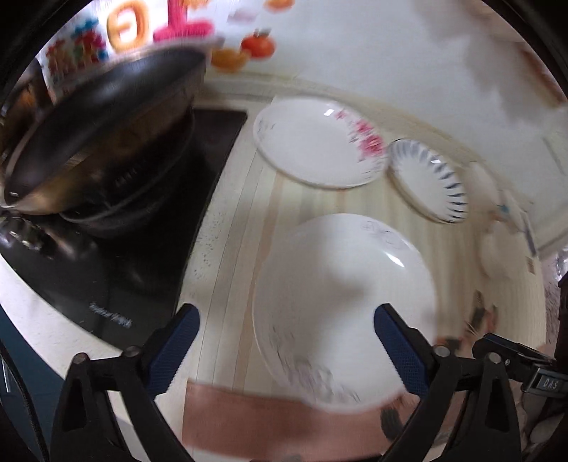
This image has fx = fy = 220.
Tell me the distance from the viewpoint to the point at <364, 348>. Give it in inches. Around 7.8 inches
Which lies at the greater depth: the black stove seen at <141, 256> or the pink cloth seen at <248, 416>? The black stove
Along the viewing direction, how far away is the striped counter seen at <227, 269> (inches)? Around 8.4 inches
